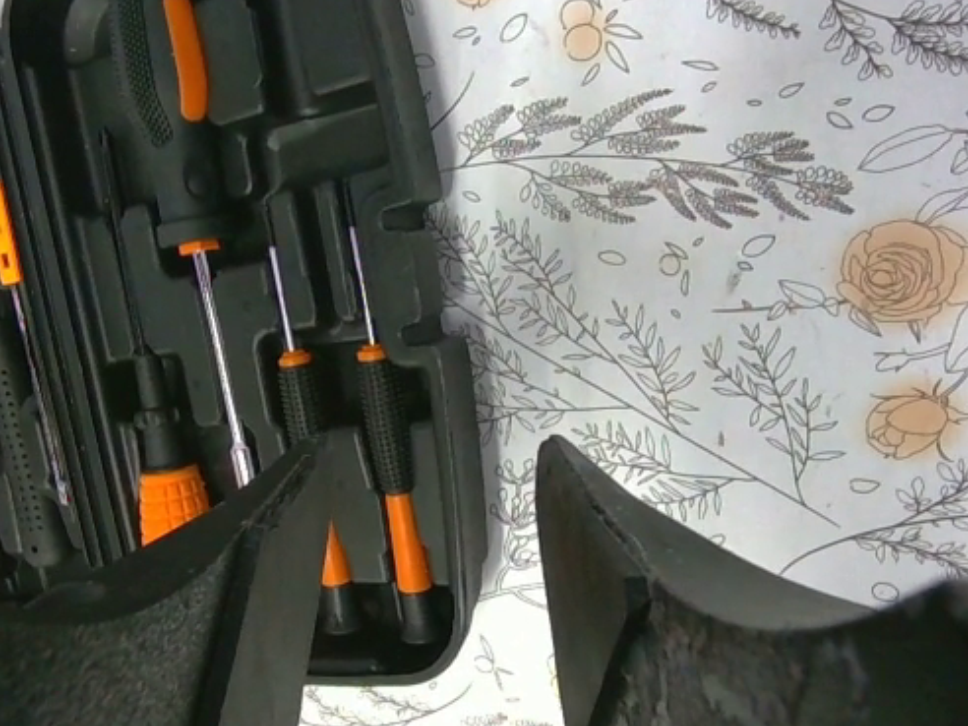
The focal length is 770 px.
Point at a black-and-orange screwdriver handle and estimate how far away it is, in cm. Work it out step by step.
Position in the image: (156, 40)
Endpoints: (128, 101), (206, 82)
Span in the image = sqrt((206 - 128)**2 + (101 - 82)**2) = 80 px
True span ~ 2.6 cm
Depth = focal length * true span / span in the image = 770 * 2.6 / 80 = 25.0 cm
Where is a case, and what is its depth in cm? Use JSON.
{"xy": [317, 107], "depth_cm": 23.5}
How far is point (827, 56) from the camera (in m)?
0.193
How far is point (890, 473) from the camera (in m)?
0.203
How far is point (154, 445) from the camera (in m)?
0.274
